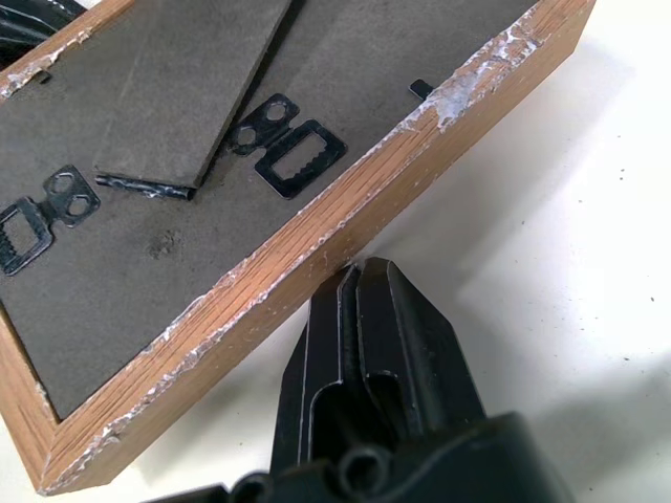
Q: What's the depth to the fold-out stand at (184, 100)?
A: Roughly 11.5 cm.
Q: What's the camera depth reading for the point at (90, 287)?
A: Somewhere near 9.9 cm.
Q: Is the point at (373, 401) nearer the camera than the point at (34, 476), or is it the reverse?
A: It looks like the point at (373, 401) is nearer.
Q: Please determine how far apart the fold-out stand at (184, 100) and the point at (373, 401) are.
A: About 9.6 cm.
